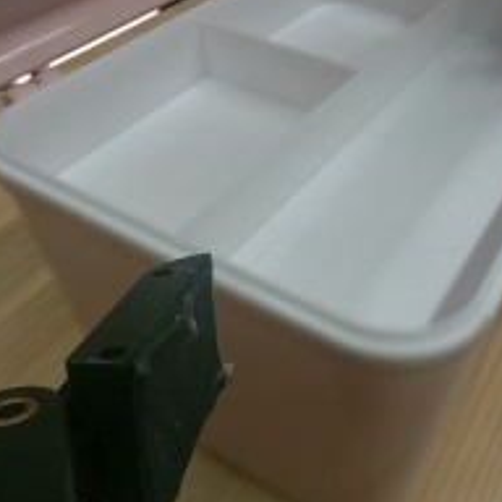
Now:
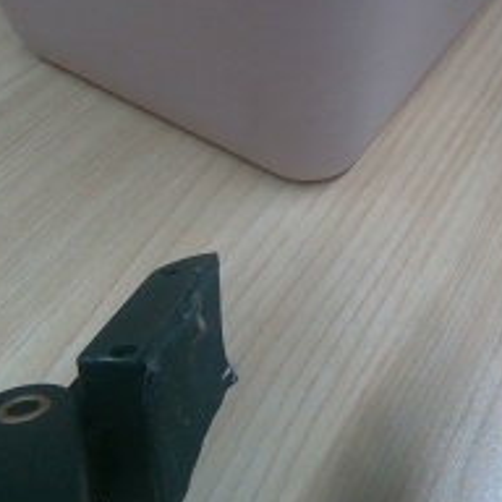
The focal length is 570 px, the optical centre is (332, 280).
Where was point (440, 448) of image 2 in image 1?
out of view
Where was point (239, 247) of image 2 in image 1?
out of view
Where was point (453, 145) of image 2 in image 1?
[477, 483]
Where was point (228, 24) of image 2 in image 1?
[308, 456]
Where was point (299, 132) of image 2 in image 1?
out of view
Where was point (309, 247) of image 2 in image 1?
out of view
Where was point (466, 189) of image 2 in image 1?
out of view
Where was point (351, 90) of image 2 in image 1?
[401, 490]
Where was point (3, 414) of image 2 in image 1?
on the gripper
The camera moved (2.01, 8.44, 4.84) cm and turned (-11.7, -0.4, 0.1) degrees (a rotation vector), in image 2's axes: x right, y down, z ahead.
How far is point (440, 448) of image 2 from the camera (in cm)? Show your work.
Match in image 1: out of view, so can't triangulate
Estimated depth ≈ 14.9 cm
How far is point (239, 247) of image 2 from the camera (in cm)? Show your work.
Match in image 1: out of view, so can't triangulate
Estimated depth ≈ 17.9 cm
